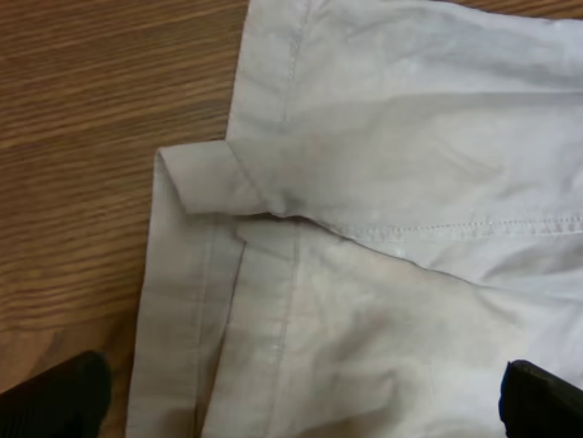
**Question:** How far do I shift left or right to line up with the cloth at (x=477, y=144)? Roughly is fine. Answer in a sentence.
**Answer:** The lateral offset of the cloth at (x=477, y=144) from the gripper fingertips is 9 centimetres right.

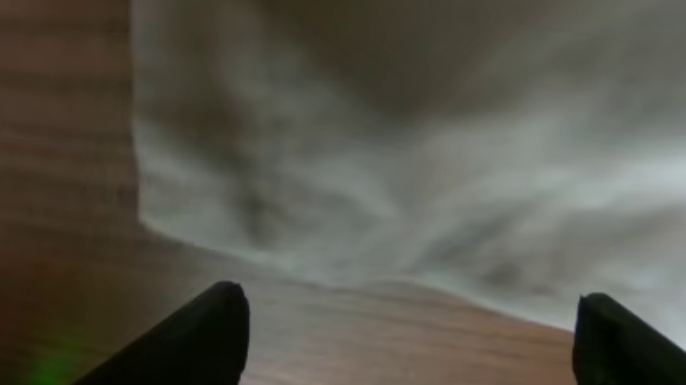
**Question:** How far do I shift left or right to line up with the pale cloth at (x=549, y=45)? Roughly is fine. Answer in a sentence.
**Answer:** The lateral offset of the pale cloth at (x=549, y=45) from the gripper fingertips is 3 centimetres right.

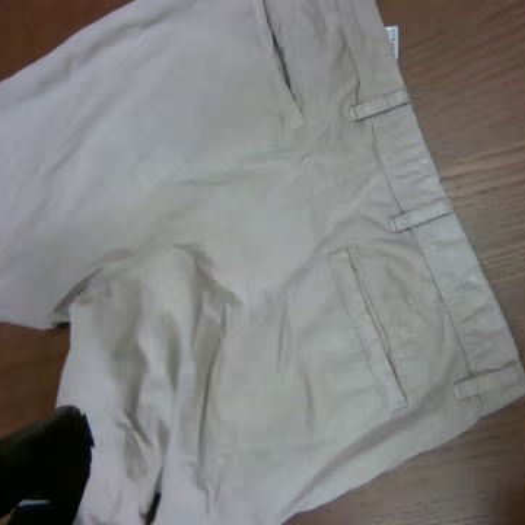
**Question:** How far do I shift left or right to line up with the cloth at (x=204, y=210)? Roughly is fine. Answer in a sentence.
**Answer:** The lateral offset of the cloth at (x=204, y=210) from the gripper fingertips is 11 centimetres left.

